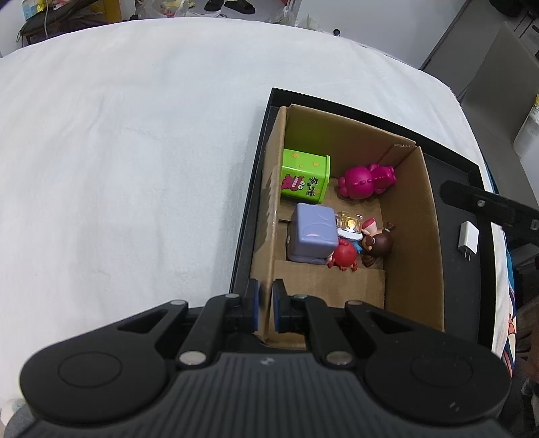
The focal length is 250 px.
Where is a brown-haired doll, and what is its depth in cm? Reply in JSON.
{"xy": [379, 244], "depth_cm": 24.9}
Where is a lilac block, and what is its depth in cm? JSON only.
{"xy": [313, 236], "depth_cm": 22.3}
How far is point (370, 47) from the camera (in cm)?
123.5
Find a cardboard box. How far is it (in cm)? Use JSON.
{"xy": [409, 232], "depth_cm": 22.7}
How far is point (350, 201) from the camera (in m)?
0.294
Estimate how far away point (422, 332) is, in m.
0.066
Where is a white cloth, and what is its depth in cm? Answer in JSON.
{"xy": [135, 152], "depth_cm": 29.7}
